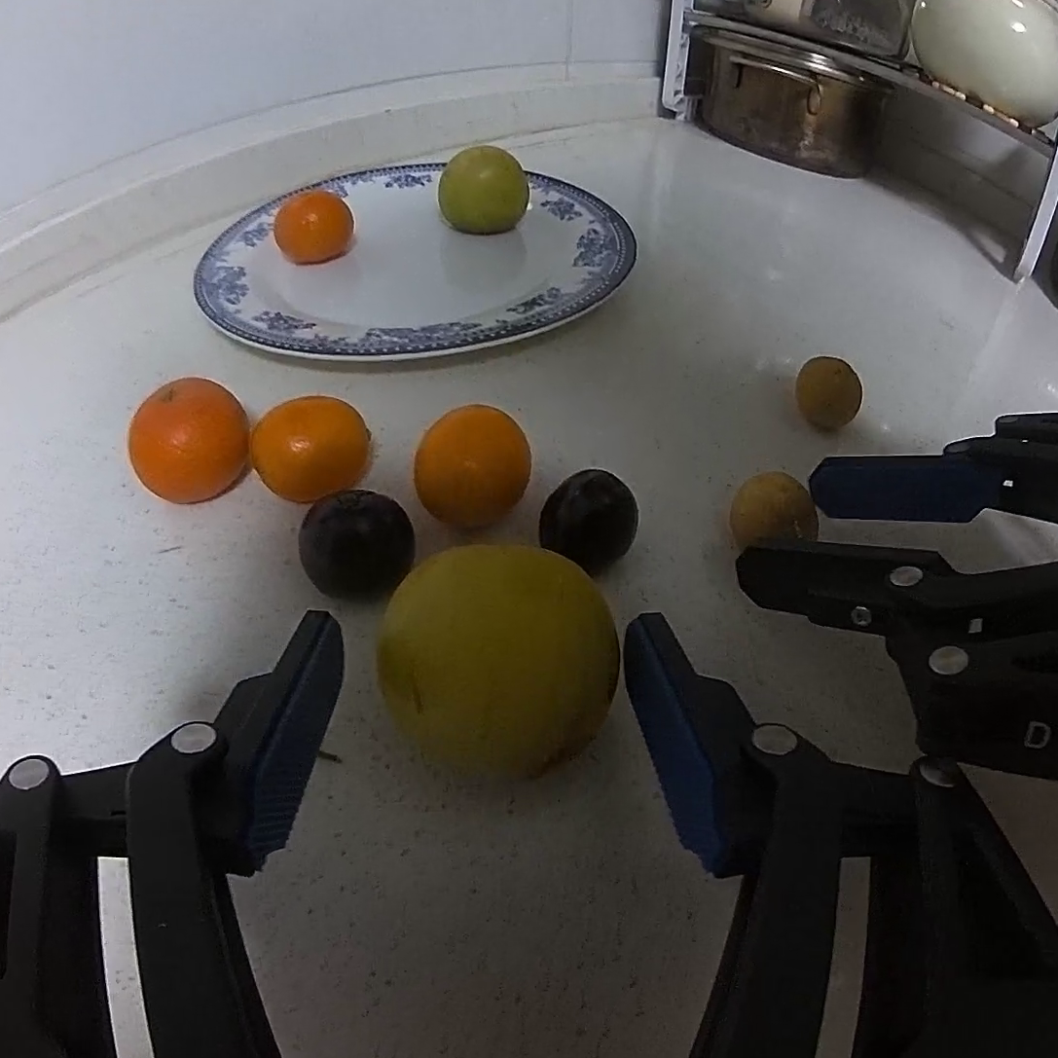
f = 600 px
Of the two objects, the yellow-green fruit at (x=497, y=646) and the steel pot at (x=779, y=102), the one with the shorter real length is the yellow-green fruit.
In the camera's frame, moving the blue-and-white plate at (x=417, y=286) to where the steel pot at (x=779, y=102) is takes 29.3 centimeters right, 24.3 centimeters up and 14.7 centimeters forward.
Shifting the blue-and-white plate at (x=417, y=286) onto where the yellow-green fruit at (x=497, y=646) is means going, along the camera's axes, 3.2 centimeters right, 11.3 centimeters down and 16.2 centimeters back.
